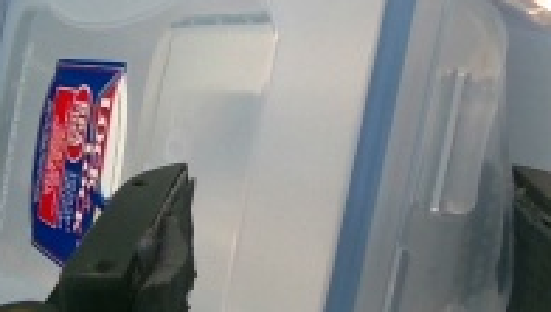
What's the depth of the surface at (198, 125) in this frame (inches)?

It's roughly 5.3 inches from the lens.

Does the camera see the surface at (105, 282) at a greater distance than the surface at (293, 68)?

no

Can you tell how far the surface at (400, 186) is from the camera (inches)?

Looks like 3.1 inches.

What is the depth value of the surface at (229, 12) (inches)?

The surface at (229, 12) sits about 4.7 inches away.

What distance is there between the surface at (105, 282) and the surface at (400, 186) (inches)?

Somewhere around 1.5 inches.

Report the point-to-point distance between the surface at (198, 125) and the surface at (293, 68). In inches, please.

1.7 inches

